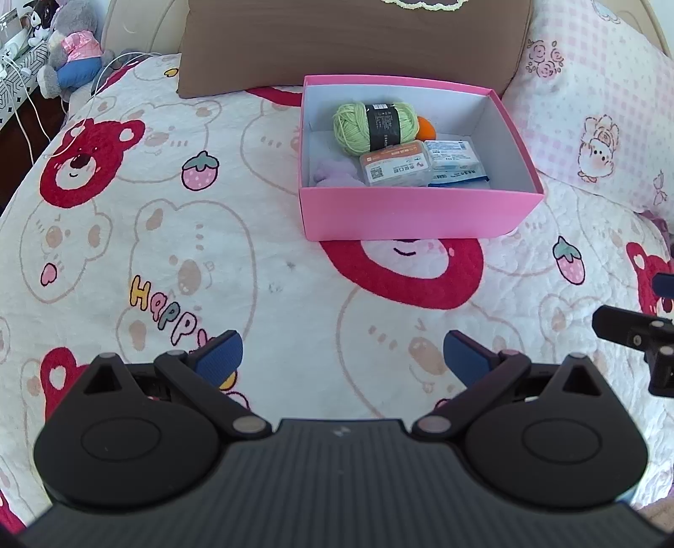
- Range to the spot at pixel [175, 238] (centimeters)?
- 37.7 cm
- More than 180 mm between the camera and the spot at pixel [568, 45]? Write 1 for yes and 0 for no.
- 1
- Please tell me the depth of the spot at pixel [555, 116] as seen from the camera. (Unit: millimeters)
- 397 mm
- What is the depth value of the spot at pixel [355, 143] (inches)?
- 15.9 in
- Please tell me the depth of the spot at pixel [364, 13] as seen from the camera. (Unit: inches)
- 15.1 in
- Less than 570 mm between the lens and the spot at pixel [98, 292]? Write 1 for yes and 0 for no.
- 1
